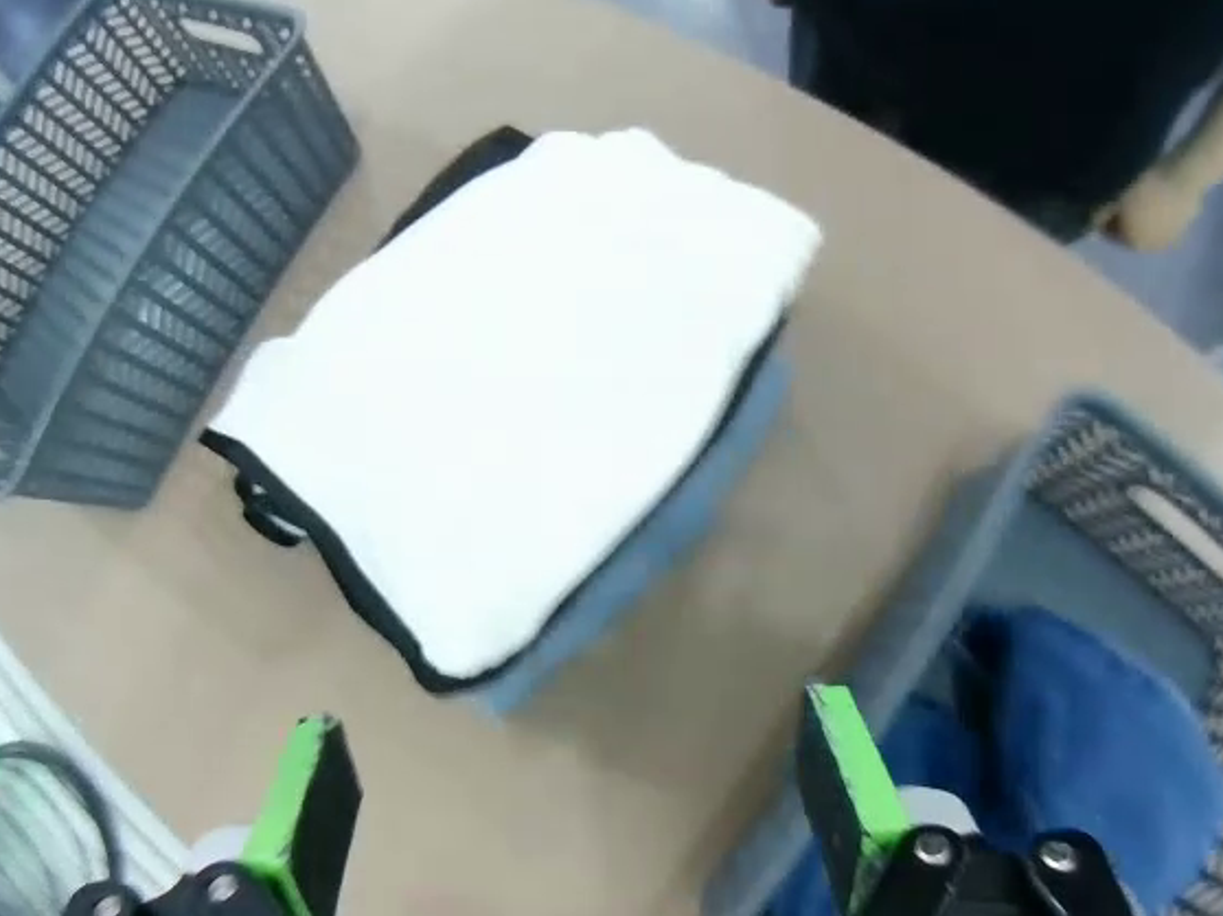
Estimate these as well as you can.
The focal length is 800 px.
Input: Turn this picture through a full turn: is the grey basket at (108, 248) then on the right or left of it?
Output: Left.
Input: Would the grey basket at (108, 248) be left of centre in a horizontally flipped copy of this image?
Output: No.
